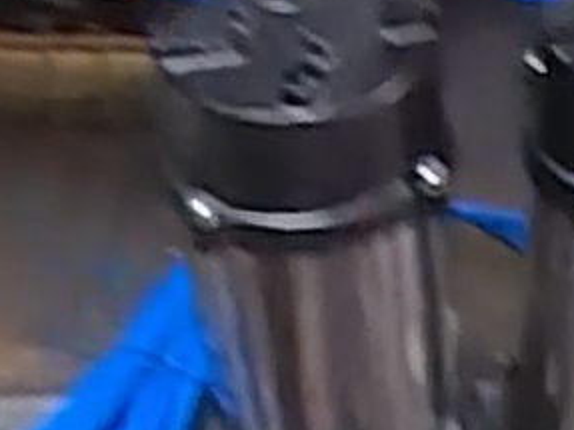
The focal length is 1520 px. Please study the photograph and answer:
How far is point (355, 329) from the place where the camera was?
657mm

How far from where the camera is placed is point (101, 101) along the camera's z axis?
97.5cm

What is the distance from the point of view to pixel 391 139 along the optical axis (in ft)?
1.941

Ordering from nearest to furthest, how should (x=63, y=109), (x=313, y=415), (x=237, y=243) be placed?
1. (x=237, y=243)
2. (x=313, y=415)
3. (x=63, y=109)

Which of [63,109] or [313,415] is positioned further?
[63,109]

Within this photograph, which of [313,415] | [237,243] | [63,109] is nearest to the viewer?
[237,243]

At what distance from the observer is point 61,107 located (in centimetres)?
98.8

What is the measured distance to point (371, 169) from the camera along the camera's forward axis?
1.954ft

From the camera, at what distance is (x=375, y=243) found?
62.1cm

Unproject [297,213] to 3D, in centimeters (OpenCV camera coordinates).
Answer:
(0.4, -0.1, 60.2)

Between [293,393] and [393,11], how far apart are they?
0.178 meters

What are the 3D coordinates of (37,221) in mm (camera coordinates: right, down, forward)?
(-157, 4, 985)

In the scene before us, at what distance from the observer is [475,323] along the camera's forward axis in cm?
87.2

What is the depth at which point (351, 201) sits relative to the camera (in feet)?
1.974

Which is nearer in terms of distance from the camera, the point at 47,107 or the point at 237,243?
the point at 237,243

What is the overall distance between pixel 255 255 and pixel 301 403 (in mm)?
92

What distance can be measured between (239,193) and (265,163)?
20 millimetres

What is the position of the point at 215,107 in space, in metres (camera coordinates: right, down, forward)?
(-0.027, -0.042, 0.591)

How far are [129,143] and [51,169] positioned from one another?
0.060 meters

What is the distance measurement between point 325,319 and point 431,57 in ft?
0.394

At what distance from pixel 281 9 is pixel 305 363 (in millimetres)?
152

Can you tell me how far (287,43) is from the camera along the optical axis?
2.022 feet
